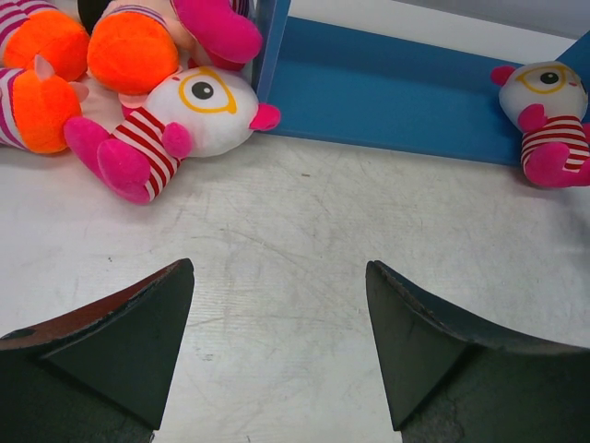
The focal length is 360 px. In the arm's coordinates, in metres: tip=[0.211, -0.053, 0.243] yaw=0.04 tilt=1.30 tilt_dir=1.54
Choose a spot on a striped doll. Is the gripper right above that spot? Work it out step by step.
Striped doll: pixel (38, 101)
Going straight down, the gripper lands at: (234, 333)
Error right in the image ≈ -0.192 m
Error up in the image ≈ 0.179 m
Image right, in the arm's axes = (cos(yaw), sin(yaw)) = (cos(0.04), sin(0.04)) = (0.999, 0.040)
Image up, in the arm's axes = (-sin(yaw), cos(yaw)) = (-0.040, 0.999)
Move = error right × image right + error up × image up = -0.192 × (0.999, 0.040) + 0.179 × (-0.040, 0.999) = (-0.199, 0.171) m
New position = tip + move = (0.211, -0.053) + (-0.199, 0.171) = (0.012, 0.118) m
Length of the move = √((-0.199)² + 0.171²) = 0.262 m
Lined up (within 0.02 m)? 0.262 ≥ 0.02, so no
